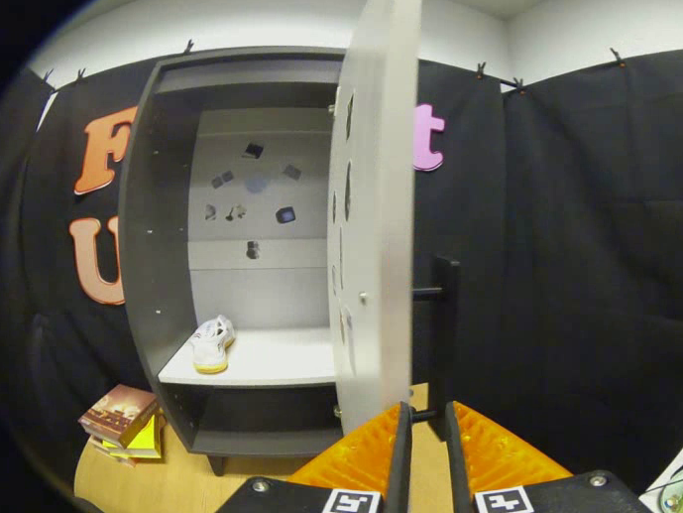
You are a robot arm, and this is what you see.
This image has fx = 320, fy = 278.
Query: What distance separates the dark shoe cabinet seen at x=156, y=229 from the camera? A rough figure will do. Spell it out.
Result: Fifty-three centimetres.
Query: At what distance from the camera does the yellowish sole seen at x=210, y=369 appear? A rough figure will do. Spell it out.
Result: Forty-seven centimetres.
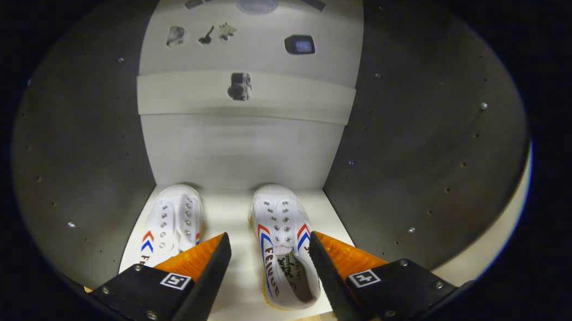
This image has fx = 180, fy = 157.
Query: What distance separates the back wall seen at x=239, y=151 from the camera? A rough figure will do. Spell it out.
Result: Twenty-eight centimetres.
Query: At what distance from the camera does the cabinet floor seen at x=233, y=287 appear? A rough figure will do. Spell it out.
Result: Fifteen centimetres.
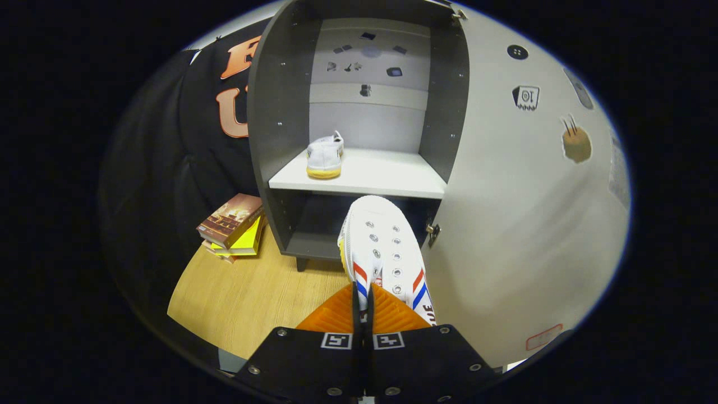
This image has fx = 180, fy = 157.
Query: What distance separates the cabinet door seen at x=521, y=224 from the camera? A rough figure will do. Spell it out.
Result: Thirteen centimetres.
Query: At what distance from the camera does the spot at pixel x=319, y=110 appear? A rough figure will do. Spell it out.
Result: Forty-four centimetres.
